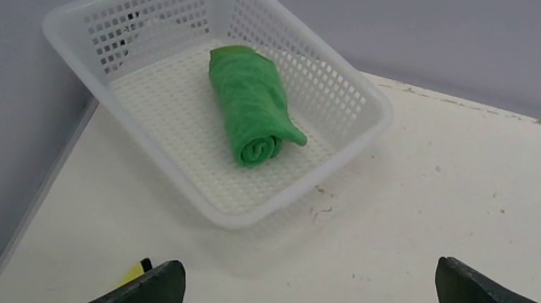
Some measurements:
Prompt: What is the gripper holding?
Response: Nothing; its two dark fingertips are apart with nothing between them.

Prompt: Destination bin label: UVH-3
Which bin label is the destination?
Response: Bin UVH-3

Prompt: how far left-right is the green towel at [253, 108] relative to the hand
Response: 8.6 centimetres left.

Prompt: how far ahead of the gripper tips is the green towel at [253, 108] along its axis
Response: 33.4 centimetres.

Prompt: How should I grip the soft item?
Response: Pinch the green roll gently around its middle so it doesn't unroll.

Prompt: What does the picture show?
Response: A rolled green towel lies in a white plastic basket on a scuffed white surface, with a yellow and black object partly visible near the dark gripper tips.

